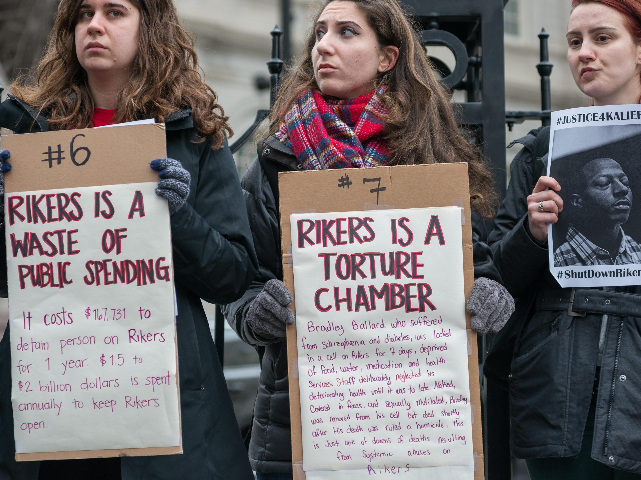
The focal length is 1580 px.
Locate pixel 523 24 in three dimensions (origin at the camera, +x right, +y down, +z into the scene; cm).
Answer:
(436, -465, 3392)

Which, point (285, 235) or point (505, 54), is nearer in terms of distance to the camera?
point (285, 235)

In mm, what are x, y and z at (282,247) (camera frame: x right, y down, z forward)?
(-104, 20, 4293)

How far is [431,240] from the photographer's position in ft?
14.1

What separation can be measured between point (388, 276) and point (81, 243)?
0.83 metres

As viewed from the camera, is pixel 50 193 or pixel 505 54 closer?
pixel 50 193

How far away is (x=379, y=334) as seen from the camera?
14.0 ft

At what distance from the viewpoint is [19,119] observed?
466 centimetres

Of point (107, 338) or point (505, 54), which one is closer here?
point (107, 338)

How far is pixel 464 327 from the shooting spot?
424cm

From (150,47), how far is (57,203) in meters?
0.76

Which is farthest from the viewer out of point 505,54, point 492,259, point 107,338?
point 505,54

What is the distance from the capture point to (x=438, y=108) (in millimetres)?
5248

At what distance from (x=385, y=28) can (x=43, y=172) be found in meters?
1.40

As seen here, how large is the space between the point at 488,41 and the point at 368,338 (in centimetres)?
242

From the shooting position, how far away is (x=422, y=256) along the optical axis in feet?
14.1

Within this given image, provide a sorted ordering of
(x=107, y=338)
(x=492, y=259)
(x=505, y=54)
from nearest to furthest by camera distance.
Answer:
(x=107, y=338)
(x=492, y=259)
(x=505, y=54)

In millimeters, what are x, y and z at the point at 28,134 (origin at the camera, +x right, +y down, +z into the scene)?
(-799, -290, 4324)

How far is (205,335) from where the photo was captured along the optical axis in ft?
14.8

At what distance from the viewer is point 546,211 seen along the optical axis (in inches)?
191

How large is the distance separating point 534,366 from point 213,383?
1110 millimetres

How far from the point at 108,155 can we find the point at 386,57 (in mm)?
1312

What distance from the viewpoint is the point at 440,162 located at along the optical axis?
4.99 m
